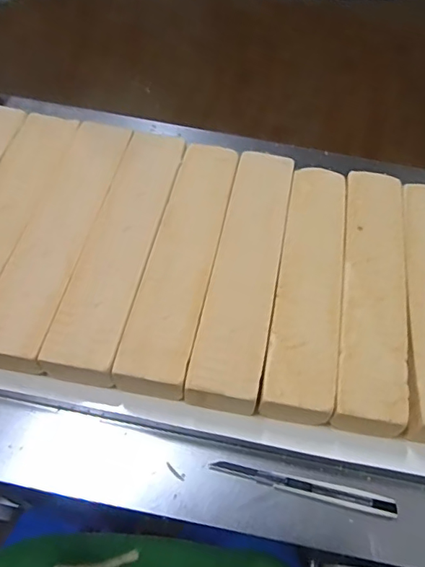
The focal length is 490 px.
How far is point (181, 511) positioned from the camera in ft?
1.58

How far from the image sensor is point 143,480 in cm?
49.8

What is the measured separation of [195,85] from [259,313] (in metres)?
2.09

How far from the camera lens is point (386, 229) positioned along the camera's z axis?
62.0cm

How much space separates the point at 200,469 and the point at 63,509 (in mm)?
344

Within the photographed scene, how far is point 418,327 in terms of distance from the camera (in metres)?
0.55

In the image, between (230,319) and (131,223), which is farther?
(131,223)

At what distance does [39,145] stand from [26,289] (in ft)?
0.78

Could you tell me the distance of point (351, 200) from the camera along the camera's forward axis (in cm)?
64.8

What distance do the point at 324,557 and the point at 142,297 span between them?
0.41 metres

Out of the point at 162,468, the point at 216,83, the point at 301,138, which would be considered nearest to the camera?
the point at 162,468

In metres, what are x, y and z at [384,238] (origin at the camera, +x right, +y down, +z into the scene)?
(0.221, -0.058, 0.613)

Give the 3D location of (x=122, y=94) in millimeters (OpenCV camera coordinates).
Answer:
(-413, -885, 2330)

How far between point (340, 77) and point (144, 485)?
7.771 ft

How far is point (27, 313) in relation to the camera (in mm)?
549

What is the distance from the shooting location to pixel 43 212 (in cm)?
63.2

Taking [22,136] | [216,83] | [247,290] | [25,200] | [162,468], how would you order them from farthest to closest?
1. [216,83]
2. [22,136]
3. [25,200]
4. [247,290]
5. [162,468]

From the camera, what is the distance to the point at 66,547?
670mm

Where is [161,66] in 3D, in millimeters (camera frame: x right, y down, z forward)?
(-250, -1104, 2509)

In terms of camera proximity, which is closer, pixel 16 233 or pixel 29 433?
pixel 29 433

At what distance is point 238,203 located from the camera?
0.64 m

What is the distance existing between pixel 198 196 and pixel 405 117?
181.6 cm

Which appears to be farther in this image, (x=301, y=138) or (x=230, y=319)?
(x=301, y=138)
